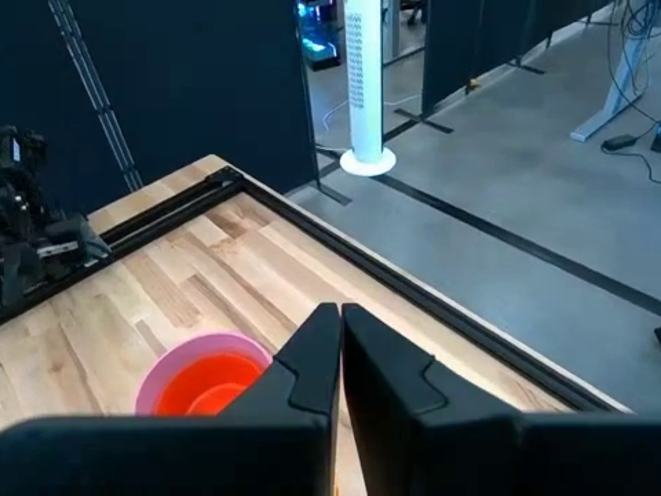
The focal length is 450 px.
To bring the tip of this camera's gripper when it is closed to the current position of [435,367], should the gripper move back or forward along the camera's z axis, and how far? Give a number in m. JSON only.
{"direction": "back", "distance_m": 0.036}

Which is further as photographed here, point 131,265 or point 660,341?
point 660,341

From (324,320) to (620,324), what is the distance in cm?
175.9

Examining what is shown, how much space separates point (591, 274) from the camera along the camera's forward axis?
1.719m

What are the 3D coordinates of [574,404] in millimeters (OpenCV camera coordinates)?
(276, 177, 524)

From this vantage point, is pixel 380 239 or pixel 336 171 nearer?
pixel 380 239

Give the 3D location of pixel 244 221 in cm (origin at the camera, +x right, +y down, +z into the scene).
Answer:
(-16.2, -5.1, 83.3)

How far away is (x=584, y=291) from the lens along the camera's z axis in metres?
1.662

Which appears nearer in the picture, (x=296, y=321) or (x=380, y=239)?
(x=296, y=321)

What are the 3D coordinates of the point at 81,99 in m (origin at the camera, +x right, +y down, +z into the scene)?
(-0.756, -0.451, 1.304)

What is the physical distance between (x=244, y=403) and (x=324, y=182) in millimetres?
2305

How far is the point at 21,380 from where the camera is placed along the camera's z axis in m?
0.602

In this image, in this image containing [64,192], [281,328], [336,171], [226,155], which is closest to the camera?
[281,328]

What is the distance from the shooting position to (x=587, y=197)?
204.8 centimetres

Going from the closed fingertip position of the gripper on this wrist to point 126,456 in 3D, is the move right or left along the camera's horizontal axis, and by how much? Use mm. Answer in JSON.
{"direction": "left", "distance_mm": 19}

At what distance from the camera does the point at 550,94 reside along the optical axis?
2.817 metres

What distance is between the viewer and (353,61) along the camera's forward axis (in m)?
2.119

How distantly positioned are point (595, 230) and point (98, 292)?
188.2 centimetres

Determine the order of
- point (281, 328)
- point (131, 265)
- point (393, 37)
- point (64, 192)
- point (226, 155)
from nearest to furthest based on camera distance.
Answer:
point (281, 328), point (131, 265), point (64, 192), point (226, 155), point (393, 37)

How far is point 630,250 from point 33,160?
6.482ft

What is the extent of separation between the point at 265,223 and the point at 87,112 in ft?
2.935

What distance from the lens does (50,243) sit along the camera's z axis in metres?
0.541

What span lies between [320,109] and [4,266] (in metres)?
2.806

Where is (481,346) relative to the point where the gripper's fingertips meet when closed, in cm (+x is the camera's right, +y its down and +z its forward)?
(19.0, 10.8, 47.9)

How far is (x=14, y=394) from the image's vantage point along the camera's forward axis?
0.585 meters

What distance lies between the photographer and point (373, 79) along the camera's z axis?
2159 mm

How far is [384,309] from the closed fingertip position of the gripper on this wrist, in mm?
547
